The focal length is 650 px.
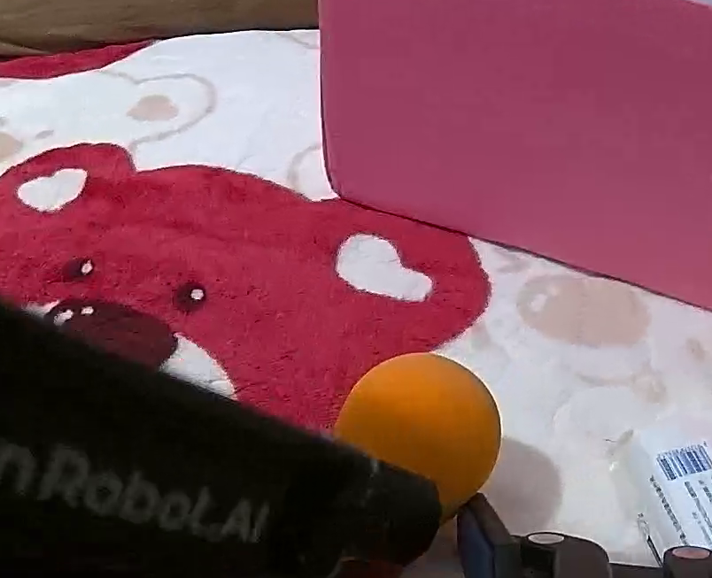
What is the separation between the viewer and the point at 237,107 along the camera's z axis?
330 millimetres

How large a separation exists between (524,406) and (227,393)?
0.289ft

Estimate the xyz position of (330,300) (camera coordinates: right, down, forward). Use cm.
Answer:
(-0.8, 0.4, 22.1)

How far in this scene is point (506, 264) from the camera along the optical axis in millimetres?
240

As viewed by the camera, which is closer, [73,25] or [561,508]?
[561,508]

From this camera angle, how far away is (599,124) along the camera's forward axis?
0.641 feet

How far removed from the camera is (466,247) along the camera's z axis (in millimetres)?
246

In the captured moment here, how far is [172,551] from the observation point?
0.063m

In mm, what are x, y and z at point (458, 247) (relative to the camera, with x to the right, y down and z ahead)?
(38, -16, 245)

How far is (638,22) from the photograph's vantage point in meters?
0.168

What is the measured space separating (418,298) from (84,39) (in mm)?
328

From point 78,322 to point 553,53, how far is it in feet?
0.581

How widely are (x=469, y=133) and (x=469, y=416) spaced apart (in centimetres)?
12.4

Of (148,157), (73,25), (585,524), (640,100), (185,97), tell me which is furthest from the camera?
(73,25)

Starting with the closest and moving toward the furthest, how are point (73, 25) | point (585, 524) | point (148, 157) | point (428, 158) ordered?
point (585, 524) → point (428, 158) → point (148, 157) → point (73, 25)

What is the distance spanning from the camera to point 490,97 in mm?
207

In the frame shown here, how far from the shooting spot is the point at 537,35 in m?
0.185

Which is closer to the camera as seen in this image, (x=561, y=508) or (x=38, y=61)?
(x=561, y=508)

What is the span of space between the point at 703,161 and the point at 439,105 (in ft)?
0.292

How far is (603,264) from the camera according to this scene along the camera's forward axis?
9.01 inches

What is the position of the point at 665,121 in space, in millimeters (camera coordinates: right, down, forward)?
(94, -54, 184)

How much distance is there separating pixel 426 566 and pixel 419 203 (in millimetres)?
143

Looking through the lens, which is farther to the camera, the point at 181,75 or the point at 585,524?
the point at 181,75
